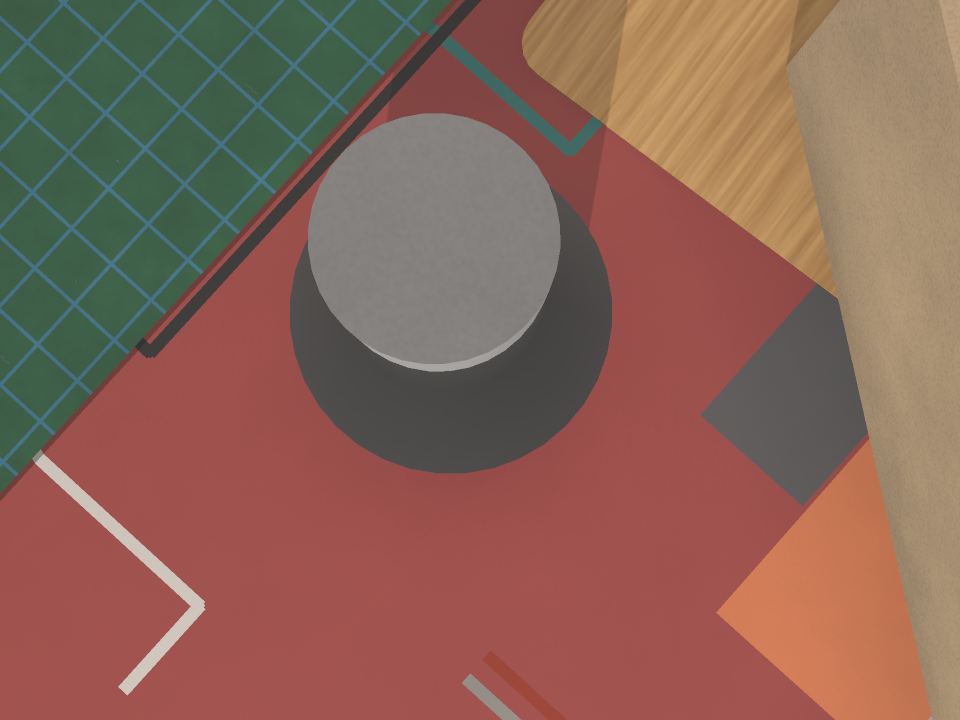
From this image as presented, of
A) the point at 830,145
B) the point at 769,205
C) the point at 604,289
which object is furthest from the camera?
the point at 769,205

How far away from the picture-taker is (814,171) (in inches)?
15.42

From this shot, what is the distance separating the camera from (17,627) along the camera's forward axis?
39.0 cm

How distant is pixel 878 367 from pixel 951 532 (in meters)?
0.05

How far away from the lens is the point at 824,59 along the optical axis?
1.184 feet

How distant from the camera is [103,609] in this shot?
0.39 metres

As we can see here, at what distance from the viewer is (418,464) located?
0.25 m

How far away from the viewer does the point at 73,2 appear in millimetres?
1281

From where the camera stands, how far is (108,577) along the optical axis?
0.39 meters

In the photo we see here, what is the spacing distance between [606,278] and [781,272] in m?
0.15

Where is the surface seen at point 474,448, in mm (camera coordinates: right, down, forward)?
(-1, 16, 243)

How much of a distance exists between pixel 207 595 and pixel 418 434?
17.6 cm

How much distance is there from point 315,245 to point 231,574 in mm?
244

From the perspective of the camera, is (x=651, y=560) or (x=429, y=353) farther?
(x=651, y=560)

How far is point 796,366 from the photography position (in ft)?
1.29

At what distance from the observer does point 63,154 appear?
127.2 cm

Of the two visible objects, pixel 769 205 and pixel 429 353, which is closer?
pixel 429 353

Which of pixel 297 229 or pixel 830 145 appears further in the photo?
pixel 297 229

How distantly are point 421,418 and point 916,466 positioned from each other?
17.5 cm

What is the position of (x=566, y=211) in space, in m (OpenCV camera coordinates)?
(0.016, -0.027, 0.251)

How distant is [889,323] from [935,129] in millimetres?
71

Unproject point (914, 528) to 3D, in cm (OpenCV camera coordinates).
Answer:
(11.5, 4.5, 36.8)

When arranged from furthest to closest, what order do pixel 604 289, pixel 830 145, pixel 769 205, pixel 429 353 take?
1. pixel 769 205
2. pixel 830 145
3. pixel 604 289
4. pixel 429 353
